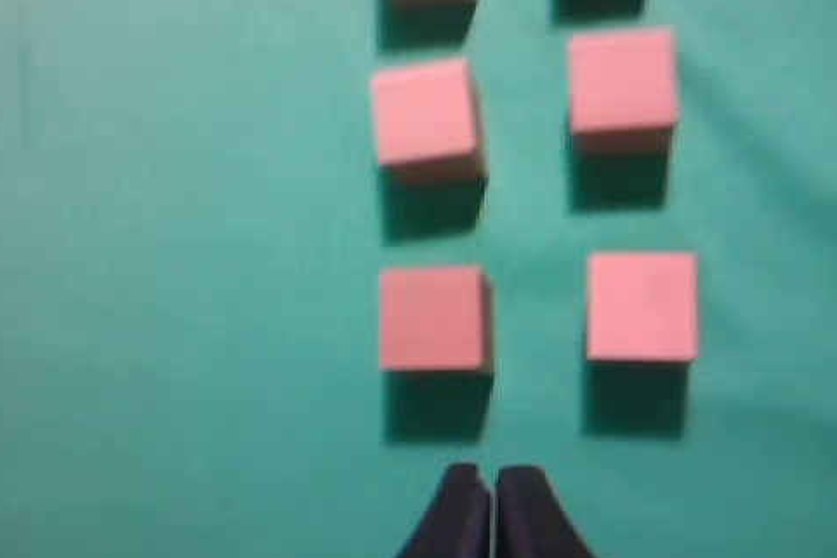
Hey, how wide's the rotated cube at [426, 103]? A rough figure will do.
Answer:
around 3 centimetres
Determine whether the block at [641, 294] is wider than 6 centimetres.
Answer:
no
